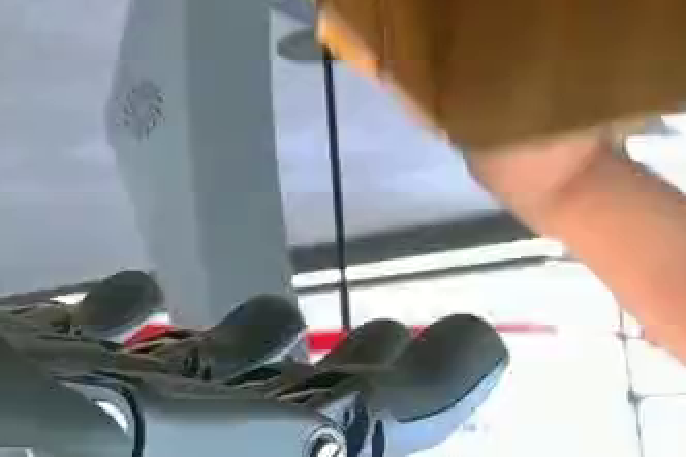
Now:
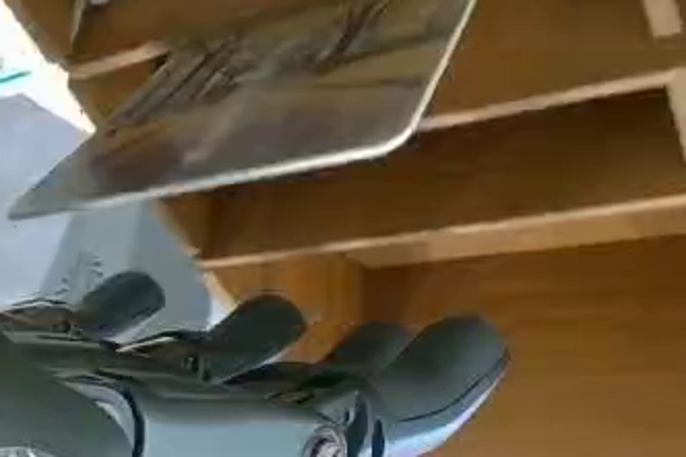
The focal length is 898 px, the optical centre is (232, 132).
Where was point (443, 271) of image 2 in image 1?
out of view
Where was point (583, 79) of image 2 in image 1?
out of view
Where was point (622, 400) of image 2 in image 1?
out of view
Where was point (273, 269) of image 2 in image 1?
out of view
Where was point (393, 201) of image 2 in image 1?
out of view
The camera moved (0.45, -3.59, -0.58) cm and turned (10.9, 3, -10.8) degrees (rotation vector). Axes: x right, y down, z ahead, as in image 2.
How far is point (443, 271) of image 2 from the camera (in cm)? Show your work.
Match in image 1: out of view, so can't triangulate
Depth by eye ≈ 24.8 cm
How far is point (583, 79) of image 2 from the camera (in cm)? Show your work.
Match in image 1: out of view, so can't triangulate
Depth by eye ≈ 13.6 cm
